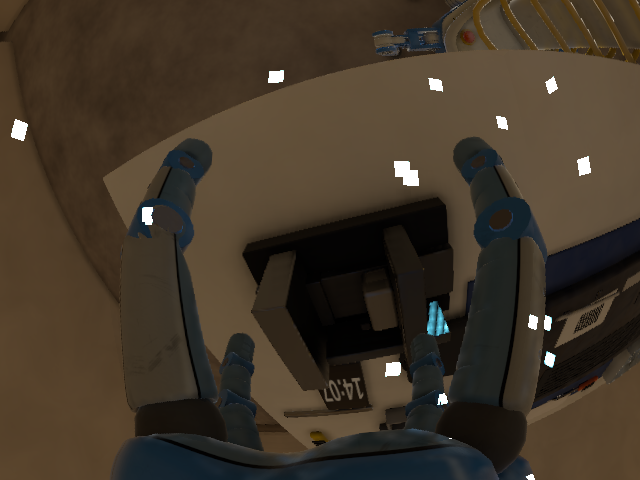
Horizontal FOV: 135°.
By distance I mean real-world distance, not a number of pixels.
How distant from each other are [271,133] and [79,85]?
1368 mm

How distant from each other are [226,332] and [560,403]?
1055 mm

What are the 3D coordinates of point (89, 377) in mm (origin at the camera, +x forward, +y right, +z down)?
(1017, -1321, 788)

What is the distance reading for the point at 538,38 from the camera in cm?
39.0

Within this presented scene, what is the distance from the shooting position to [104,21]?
0.63 metres

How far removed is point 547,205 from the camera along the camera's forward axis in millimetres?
238

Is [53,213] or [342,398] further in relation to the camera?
[53,213]

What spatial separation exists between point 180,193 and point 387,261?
0.643 feet

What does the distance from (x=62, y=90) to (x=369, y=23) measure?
1.45 meters

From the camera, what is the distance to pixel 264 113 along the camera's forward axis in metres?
0.21

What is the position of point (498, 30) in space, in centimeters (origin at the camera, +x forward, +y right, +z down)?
(46.2, 47.9, -56.2)

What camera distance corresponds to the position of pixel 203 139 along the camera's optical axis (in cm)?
22.5

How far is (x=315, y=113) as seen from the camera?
0.21 meters

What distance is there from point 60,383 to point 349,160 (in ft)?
5.64

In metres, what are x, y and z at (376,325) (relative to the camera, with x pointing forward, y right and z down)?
(0.237, 0.052, 0.078)

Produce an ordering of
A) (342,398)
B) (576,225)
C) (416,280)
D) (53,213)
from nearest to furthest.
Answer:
(416,280), (576,225), (342,398), (53,213)

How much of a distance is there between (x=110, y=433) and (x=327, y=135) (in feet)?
6.27

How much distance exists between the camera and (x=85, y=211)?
1096 mm

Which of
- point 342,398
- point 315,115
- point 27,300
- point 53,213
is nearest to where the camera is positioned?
point 315,115

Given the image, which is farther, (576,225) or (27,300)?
(27,300)

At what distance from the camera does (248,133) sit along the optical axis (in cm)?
22.3

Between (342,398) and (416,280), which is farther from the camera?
(342,398)

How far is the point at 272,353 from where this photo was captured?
370 millimetres
